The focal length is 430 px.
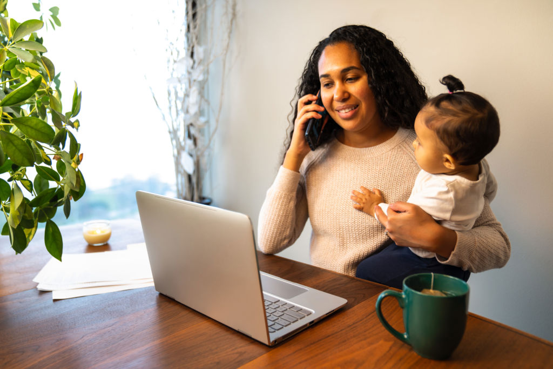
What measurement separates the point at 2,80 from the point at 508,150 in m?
1.63

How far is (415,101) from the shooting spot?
1.32m

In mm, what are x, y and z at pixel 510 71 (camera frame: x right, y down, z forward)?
(865, -417, 1597)

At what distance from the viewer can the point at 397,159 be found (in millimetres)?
1311

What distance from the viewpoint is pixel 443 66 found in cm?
178

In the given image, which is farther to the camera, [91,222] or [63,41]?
[63,41]

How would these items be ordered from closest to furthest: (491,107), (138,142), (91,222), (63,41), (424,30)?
(491,107), (91,222), (424,30), (63,41), (138,142)

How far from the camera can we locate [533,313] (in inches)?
64.5

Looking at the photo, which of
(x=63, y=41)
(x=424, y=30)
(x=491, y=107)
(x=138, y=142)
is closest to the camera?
(x=491, y=107)

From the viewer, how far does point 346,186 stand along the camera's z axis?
1342 millimetres

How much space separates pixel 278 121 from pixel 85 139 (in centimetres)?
112

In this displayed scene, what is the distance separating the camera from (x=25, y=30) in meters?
0.71

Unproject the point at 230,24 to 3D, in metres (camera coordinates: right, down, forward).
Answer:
(-0.29, -1.00, 2.72)

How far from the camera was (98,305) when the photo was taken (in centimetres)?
92

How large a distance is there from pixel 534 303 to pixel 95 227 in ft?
5.27

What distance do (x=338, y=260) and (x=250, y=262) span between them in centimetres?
68

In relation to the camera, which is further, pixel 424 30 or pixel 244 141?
pixel 244 141

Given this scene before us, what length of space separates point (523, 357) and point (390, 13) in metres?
1.61

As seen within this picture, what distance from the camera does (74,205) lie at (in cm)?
248

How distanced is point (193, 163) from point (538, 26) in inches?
76.7

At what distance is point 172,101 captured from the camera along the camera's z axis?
8.98ft

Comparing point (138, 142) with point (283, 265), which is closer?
point (283, 265)

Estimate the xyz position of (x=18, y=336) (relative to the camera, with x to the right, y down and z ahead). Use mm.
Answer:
(-472, 278, 790)
